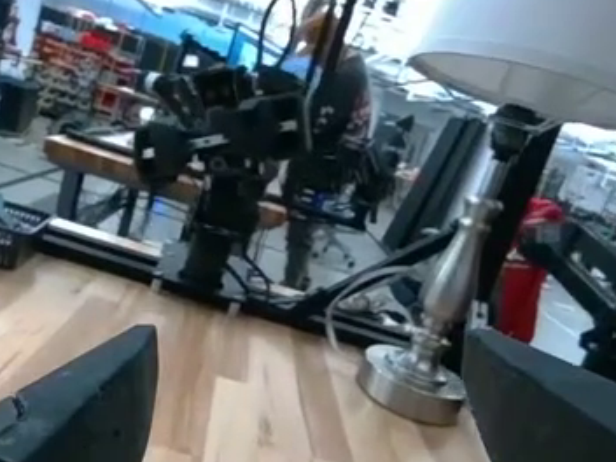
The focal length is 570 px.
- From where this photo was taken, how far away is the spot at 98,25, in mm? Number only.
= 4516
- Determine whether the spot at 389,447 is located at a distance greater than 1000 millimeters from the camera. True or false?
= False
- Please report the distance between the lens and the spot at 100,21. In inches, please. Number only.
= 177.5
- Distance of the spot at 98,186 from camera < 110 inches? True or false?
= True
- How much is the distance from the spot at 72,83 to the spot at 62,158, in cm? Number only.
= 324.5
